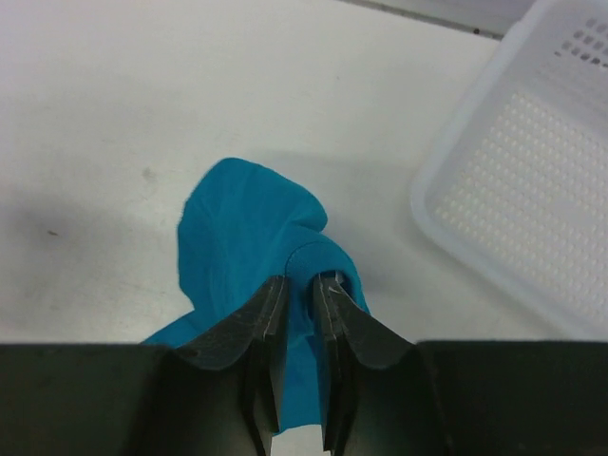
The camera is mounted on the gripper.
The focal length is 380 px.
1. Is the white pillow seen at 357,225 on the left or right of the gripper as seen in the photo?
not in the image
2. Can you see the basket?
yes
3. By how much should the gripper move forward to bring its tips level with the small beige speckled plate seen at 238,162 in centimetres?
can't see any small beige speckled plate
